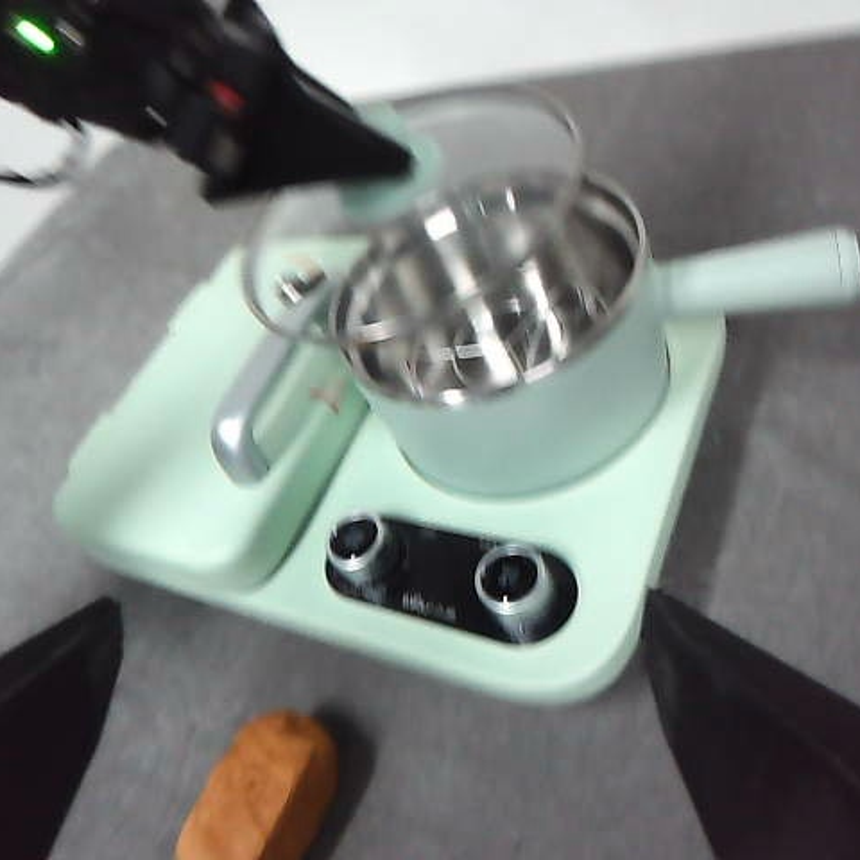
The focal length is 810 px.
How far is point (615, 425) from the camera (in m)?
0.378
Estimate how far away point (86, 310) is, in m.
0.803
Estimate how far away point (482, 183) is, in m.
0.408
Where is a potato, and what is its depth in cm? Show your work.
Position in the image: (260, 789)
Edges: (212, 770), (320, 829)
Span in the image = sqrt((320 - 212)**2 + (829 - 770)**2) = 123 px
Actual span ~ 6.0 cm
Depth = focal length * actual span / span in the image = 810 * 6.0 / 123 = 39.5 cm
